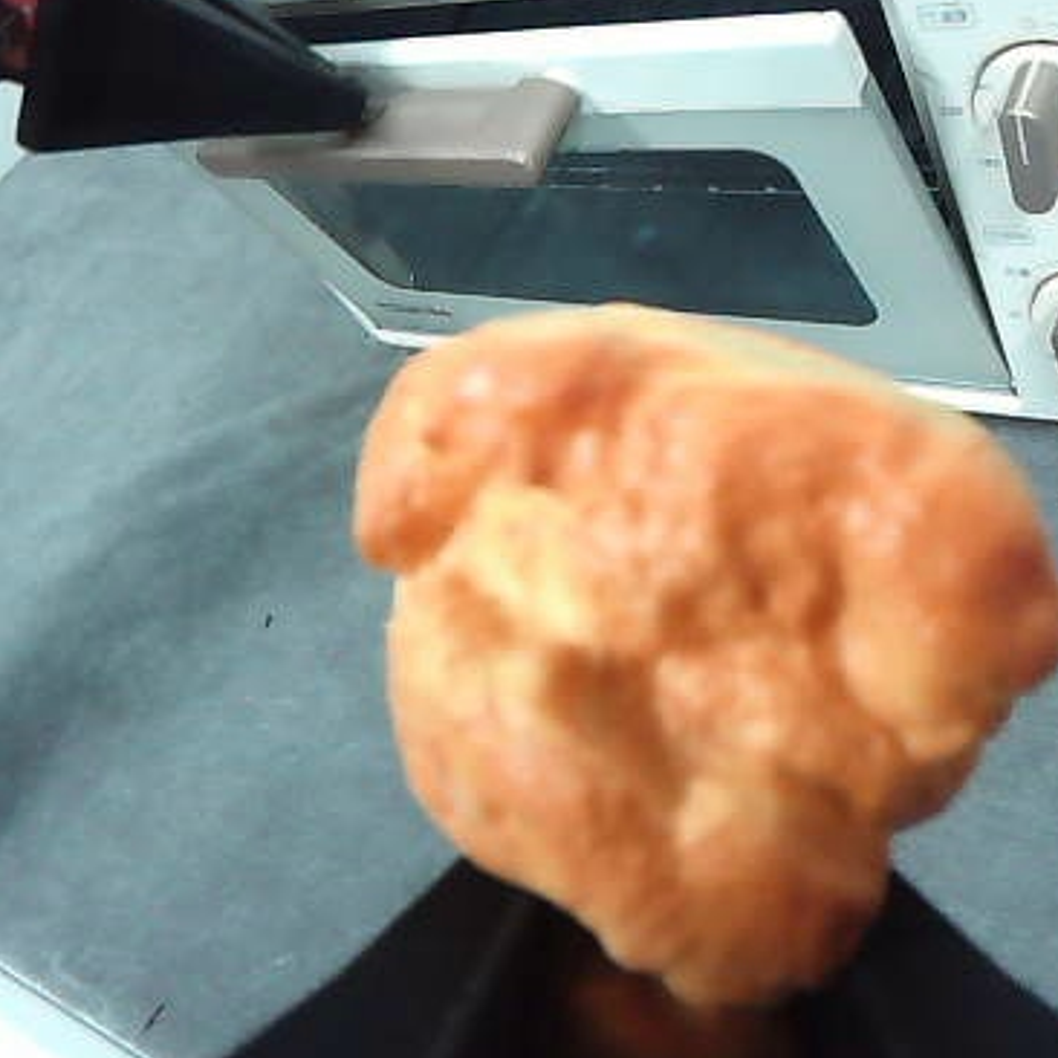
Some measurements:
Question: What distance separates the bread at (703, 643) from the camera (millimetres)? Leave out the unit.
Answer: 81

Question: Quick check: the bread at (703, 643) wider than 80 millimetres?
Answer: nope

